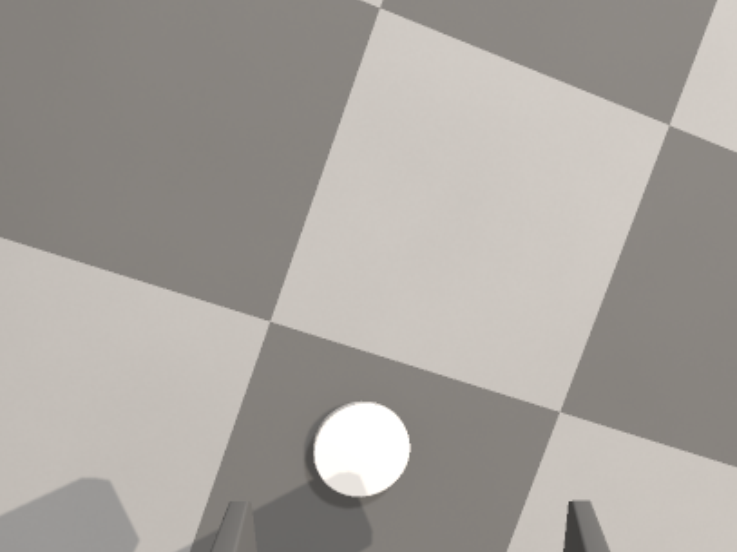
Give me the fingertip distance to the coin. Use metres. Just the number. 0.028
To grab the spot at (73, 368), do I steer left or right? left
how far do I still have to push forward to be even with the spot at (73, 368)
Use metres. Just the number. 0.025
